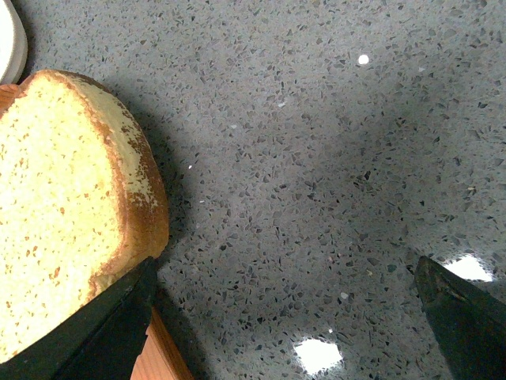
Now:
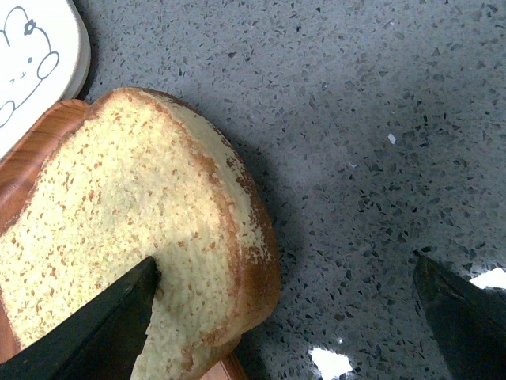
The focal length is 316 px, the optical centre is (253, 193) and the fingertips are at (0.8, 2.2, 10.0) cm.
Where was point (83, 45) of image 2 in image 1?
[18, 37]
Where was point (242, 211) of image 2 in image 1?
[129, 165]
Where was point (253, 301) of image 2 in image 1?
[139, 235]
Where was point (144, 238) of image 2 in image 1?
[60, 194]
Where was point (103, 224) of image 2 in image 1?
[30, 185]
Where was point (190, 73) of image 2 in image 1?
[110, 59]
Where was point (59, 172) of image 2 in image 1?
out of view
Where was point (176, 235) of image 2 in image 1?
[83, 189]
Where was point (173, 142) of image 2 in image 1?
[79, 113]
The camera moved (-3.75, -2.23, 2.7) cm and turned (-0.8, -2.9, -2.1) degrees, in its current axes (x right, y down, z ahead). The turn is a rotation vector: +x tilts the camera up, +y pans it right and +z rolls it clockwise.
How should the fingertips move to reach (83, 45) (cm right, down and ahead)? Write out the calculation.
In image 1: (18, 37)
Lens distortion: small
Corrected for the turn = (18, 37) rotated by (0.8, 2.9, 2.1) degrees = (46, 29)
Parallax in x = 46 - 83 = -37 px
Pixels from centre = 46 - 253 = -207 px
Depth = (focal length · move right - pixels from centre · move ahead) / parallax = (316 · (-3.75) - (-207) · 2.7) / (-37) = (-1185 - (-558.9)) / (-37) = -626.1 / (-37) = 16.9 cm
Right of the camera ≈ -9.3 cm
Down from the camera ≈ -8.0 cm
From the fingertips = (right, down, depth) - fingertips = (-9.3, -8.0, 16.9) - (0.8, 2.2, 10.0) = (-10.1, -10.2, 6.9) cm
Between the fingers? no
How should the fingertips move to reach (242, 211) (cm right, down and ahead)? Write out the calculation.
In image 1: (129, 165)
Lens distortion: small
Corrected for the turn = (129, 165) rotated by (0.8, 2.9, 2.1) degrees = (148, 157)
Parallax in x = 148 - 242 = -94 px
Pixels from centre = 148 - 253 = -105 px
Depth = (focal length · move right - pixels from centre · move ahead) / parallax = (316 · (-3.75) - (-105) · 2.7) / (-94) = (-1185 - (-283.5)) / (-94) = -901.5 / (-94) = 9.6 cm
Right of the camera = (x - centre x) · depth / focal length = (242 - 253) · 9.6 / 316 = -0.3 cm
Down from the camera = (y - centre y) · depth / focal length = (211 - 193) · 9.6 / 316 = 0.5 cm
From the fingertips = (right, down, depth) - fingertips = (-0.3, 0.5, 9.6) - (0.8, 2.2, 10.0) = (-1.1, -1.7, -0.4) cm
Between the fingers? maybe
